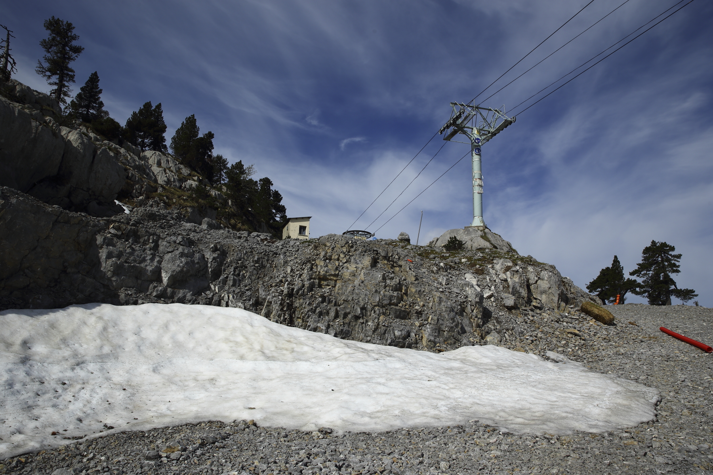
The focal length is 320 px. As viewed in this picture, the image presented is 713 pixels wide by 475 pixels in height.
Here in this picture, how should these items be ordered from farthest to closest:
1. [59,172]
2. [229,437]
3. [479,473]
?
[59,172]
[229,437]
[479,473]

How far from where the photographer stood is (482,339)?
1672cm

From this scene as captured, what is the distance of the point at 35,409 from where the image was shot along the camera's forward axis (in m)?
7.99

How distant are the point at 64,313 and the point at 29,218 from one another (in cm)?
405

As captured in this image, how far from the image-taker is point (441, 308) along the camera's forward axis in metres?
17.1

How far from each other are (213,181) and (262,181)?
10601 millimetres

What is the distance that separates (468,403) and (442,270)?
42.2 ft

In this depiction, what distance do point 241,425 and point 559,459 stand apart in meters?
7.00

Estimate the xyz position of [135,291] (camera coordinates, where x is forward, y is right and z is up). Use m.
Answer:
(14.59, -9.95, -2.42)

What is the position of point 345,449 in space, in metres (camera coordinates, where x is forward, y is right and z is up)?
(6.93, -0.23, -4.53)

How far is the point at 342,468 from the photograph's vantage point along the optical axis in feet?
20.1

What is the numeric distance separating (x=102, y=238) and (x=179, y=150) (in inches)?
1930

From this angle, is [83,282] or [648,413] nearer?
[648,413]

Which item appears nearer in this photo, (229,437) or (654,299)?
(229,437)

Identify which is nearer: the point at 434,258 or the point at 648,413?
the point at 648,413

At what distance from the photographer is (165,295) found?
15227 millimetres

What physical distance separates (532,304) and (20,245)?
25254 millimetres

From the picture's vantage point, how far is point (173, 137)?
2304 inches

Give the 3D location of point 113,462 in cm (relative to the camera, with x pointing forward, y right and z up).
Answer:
(612, -459, -427)

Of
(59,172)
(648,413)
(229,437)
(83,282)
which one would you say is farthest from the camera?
(59,172)

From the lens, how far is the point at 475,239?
35.2 metres

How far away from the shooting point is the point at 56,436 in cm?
710

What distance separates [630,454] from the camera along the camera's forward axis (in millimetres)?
6508
